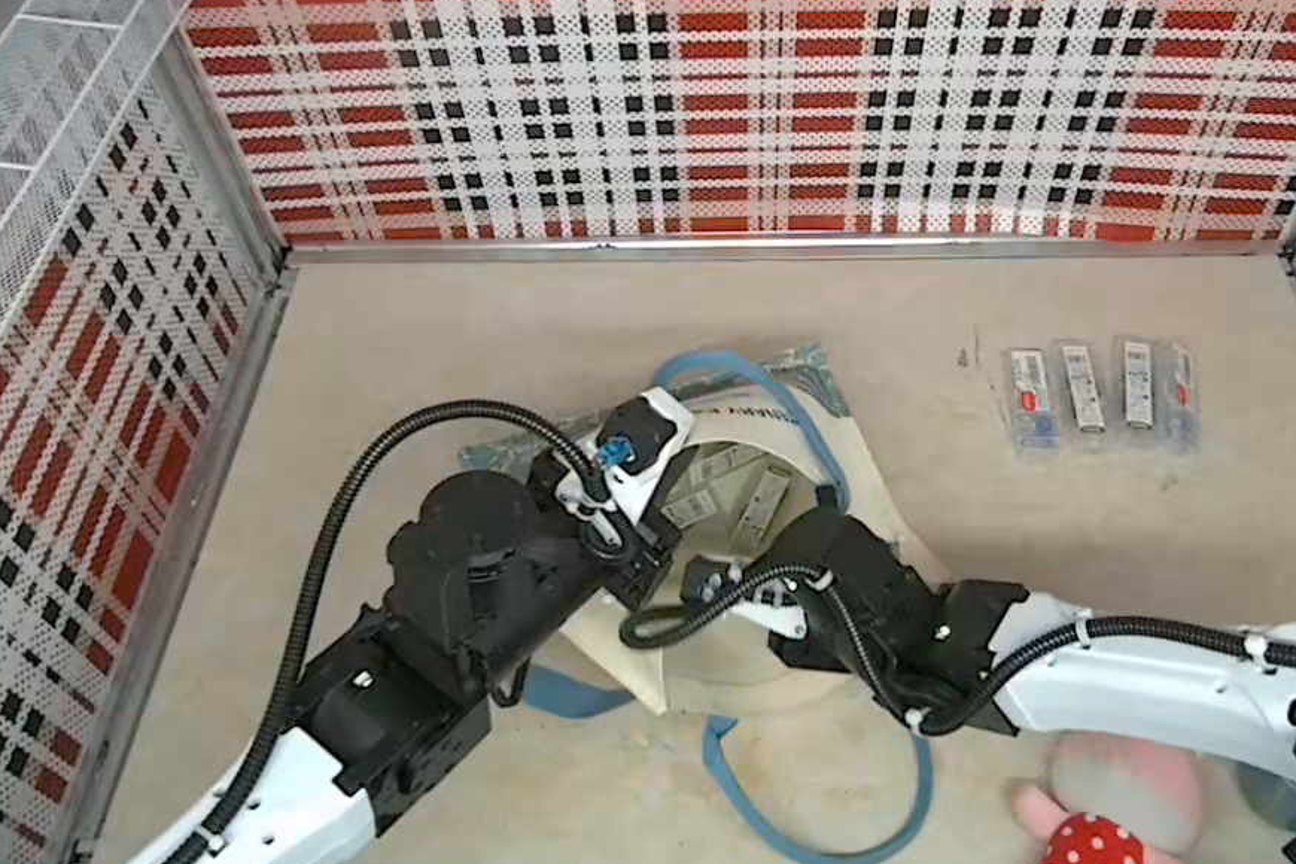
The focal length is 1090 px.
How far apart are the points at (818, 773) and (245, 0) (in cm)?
87.0
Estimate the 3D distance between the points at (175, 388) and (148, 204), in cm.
18.4
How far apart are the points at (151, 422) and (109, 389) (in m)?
0.076
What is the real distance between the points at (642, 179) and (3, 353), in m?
0.631
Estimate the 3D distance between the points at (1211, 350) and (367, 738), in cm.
90.6
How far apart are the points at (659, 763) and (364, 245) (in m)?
0.718
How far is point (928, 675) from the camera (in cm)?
62.4
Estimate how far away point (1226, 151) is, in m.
1.182
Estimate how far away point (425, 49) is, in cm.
107.8
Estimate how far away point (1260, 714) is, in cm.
48.3
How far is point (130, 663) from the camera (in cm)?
97.9
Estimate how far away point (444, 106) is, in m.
1.141
